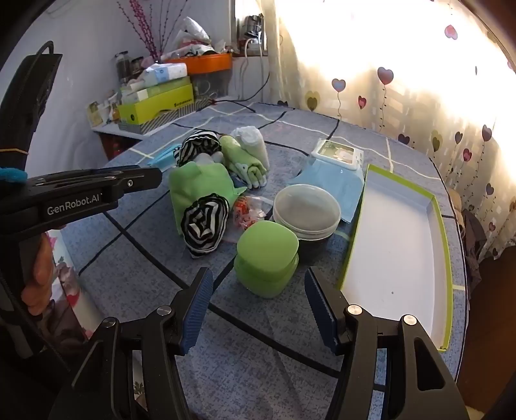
* **width of the green lid @ [267, 247] in scene:** 4.7 centimetres
* **sensor-to-striped black-and-white roll @ [203, 223] distance:** 21.7 centimetres
* **estimated width of the striped black-and-white roll @ [203, 223]:** 5.5 centimetres
* **the green lid @ [267, 247] camera distance:** 16.1 centimetres
